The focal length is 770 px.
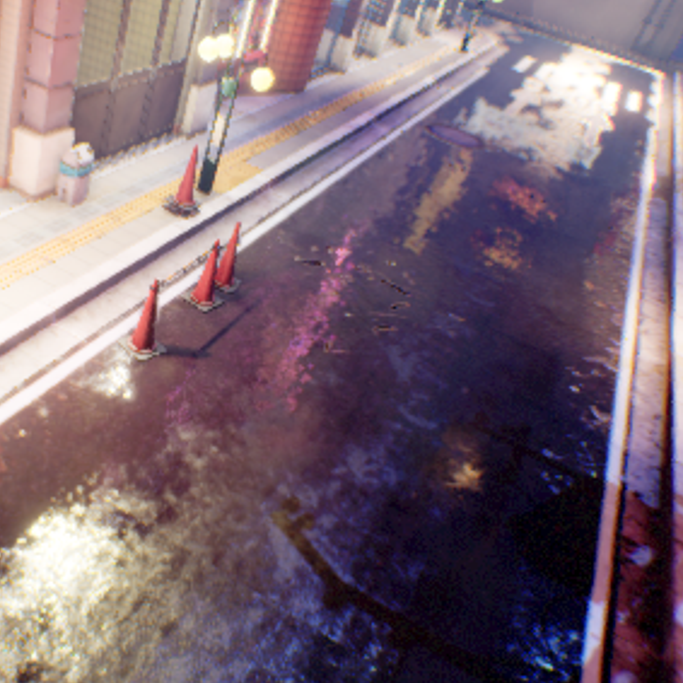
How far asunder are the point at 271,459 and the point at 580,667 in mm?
2940

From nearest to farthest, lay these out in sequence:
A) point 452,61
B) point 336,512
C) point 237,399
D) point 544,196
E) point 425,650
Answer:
1. point 425,650
2. point 336,512
3. point 237,399
4. point 544,196
5. point 452,61

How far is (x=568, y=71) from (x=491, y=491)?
2539cm

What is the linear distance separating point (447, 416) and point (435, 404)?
8.0 inches

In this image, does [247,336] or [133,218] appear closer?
[247,336]

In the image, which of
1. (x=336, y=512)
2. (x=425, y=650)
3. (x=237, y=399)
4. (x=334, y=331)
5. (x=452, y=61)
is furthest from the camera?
(x=452, y=61)

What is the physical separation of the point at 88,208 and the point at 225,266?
6.69 ft

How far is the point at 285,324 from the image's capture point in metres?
9.26

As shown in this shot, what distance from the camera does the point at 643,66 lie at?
35.4 metres

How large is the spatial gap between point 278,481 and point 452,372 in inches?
129

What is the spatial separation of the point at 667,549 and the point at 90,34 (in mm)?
11097

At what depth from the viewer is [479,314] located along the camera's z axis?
1110 centimetres

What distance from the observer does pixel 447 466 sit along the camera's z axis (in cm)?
808

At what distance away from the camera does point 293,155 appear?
13.5 meters

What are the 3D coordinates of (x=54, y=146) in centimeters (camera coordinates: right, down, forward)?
(-360, -246, 912)

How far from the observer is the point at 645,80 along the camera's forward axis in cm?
3260

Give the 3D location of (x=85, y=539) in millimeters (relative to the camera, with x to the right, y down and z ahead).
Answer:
(-1988, 1527, 5750)

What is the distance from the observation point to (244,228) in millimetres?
11022

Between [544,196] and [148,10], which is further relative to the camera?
[544,196]

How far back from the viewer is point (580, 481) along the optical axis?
8.65 m

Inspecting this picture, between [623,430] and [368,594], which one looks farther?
[623,430]

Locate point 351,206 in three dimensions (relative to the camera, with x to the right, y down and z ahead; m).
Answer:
(0.08, -2.25, 12.94)

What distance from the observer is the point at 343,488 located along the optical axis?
286 inches
